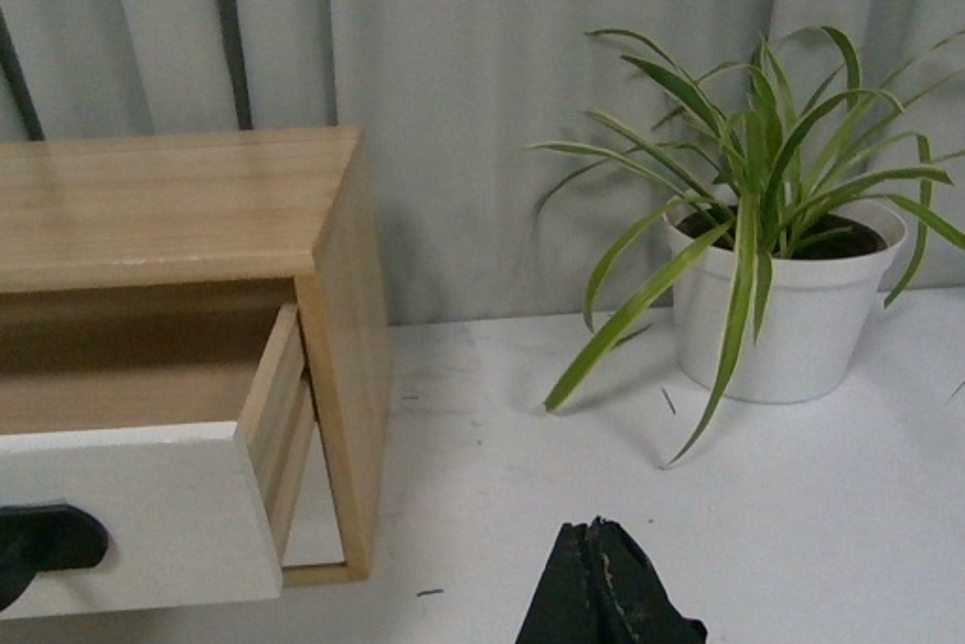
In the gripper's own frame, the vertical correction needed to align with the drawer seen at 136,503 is 92 mm down.
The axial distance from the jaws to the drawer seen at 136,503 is 116 mm.
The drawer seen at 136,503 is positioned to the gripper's left.
